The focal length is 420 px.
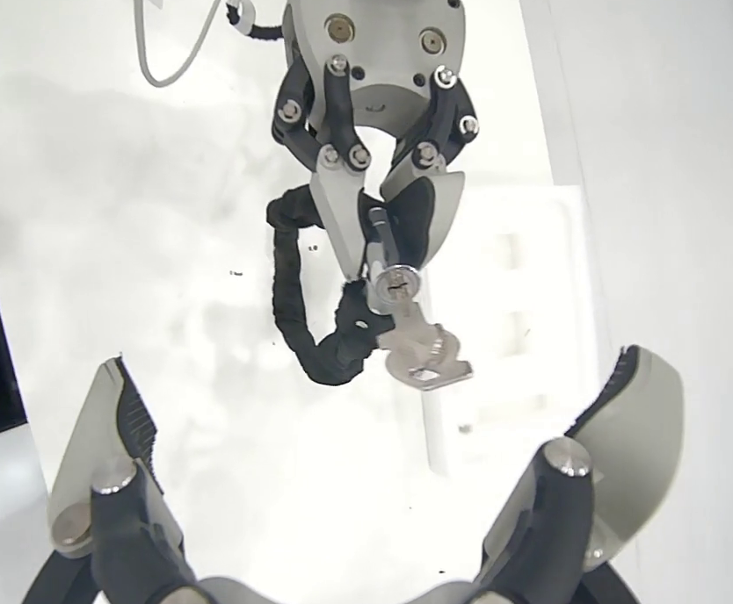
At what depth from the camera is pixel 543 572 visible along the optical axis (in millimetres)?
65

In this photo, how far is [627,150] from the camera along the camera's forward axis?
134.8cm

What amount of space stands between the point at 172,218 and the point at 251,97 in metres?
0.145

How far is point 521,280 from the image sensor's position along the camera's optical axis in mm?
472

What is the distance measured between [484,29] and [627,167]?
1.091 meters

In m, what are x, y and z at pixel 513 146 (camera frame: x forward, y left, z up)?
(0.513, -0.174, 0.186)

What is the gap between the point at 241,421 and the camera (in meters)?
0.408

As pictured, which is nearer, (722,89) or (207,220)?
(207,220)

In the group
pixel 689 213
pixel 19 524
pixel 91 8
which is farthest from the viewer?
pixel 689 213

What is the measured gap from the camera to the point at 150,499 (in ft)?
0.253

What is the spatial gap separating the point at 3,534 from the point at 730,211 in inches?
93.32

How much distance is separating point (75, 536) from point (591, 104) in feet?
5.217

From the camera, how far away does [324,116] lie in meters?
0.176

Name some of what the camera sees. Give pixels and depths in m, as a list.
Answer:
- keyhole (395, 288): 0.163 m

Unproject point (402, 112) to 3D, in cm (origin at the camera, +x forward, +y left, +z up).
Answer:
(19.3, -1.5, 8.5)

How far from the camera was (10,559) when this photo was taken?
0.820 meters

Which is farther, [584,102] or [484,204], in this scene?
[584,102]

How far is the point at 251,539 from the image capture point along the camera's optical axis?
404 millimetres
